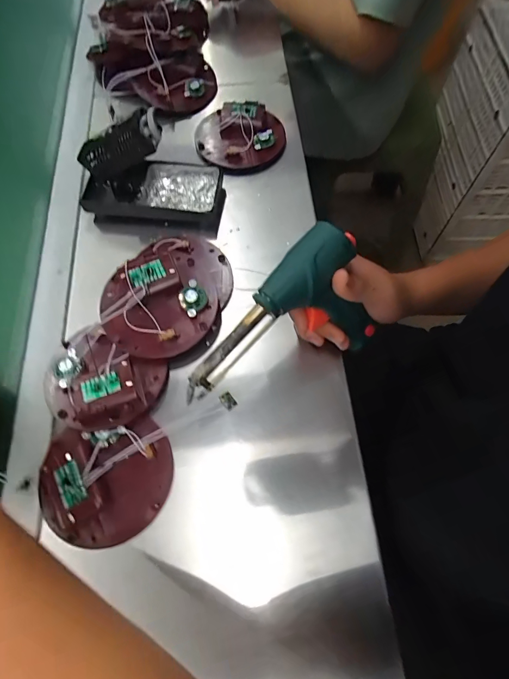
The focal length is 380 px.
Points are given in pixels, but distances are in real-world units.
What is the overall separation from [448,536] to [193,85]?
63.3cm

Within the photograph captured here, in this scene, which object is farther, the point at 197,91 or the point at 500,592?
the point at 197,91

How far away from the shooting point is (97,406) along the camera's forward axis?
0.357 meters

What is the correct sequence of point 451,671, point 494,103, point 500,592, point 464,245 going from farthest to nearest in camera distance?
point 464,245 > point 494,103 > point 500,592 > point 451,671

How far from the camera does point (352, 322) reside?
1.209ft

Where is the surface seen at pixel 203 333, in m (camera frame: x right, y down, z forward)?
(-0.052, -0.006, 0.391)

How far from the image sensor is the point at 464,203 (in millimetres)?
1053

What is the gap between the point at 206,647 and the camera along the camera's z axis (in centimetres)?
37.7

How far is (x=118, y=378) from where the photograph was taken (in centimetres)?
36.7

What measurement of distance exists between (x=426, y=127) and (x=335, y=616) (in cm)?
128.2

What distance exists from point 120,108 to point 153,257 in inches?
13.07

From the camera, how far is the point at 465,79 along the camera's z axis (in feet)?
3.381

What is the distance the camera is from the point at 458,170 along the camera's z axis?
1054 millimetres

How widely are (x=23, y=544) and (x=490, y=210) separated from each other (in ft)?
4.111

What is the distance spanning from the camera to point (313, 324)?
0.357 meters

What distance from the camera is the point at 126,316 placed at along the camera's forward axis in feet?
1.221

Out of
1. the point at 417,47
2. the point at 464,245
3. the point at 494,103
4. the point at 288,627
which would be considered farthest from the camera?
the point at 464,245

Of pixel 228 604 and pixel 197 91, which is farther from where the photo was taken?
pixel 197 91

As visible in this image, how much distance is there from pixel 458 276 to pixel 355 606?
1.181 ft

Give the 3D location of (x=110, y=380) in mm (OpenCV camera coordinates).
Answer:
(-137, 38, 364)

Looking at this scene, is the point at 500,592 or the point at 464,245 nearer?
the point at 500,592

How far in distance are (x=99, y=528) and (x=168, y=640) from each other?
0.151 m

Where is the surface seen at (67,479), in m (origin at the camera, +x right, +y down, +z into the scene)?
(-0.165, 0.124, 0.338)
